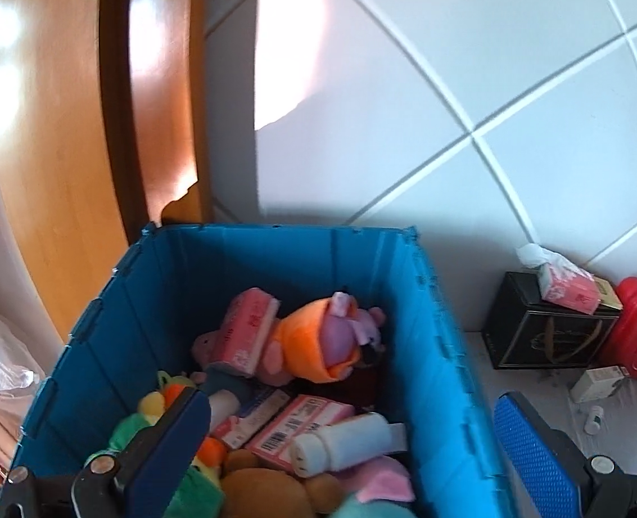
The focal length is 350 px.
- proximity winner the white bottle at (344, 442) vs pixel (217, 433): the white bottle at (344, 442)
- foreground pick, the black box at (542, 338) vs the blue crate at (429, 356): the blue crate
- distance from camera to the orange-hooded plush at (334, 338): 42.5 cm
- distance from camera to the small white box at (594, 385): 50.2 cm
